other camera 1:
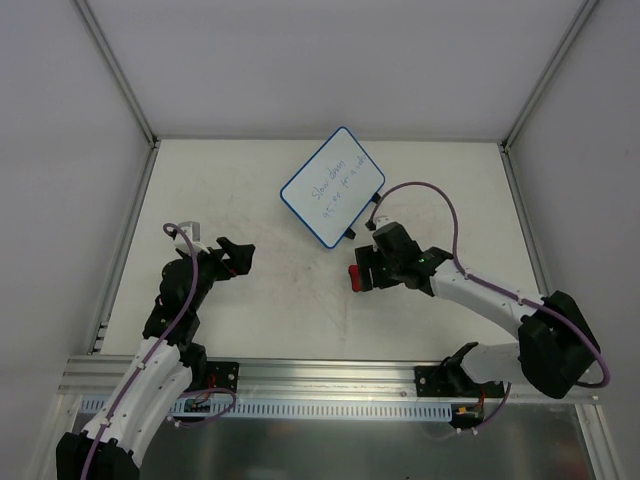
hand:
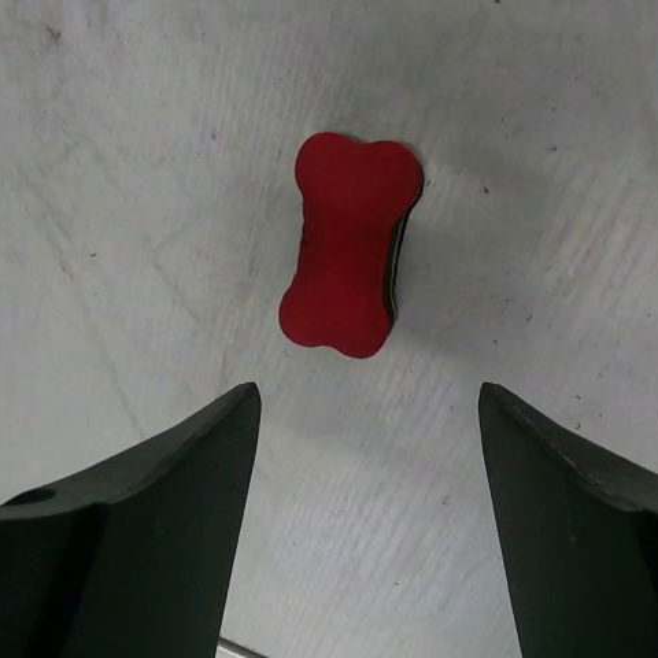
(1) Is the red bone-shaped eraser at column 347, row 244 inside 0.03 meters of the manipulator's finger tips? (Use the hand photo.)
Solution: no
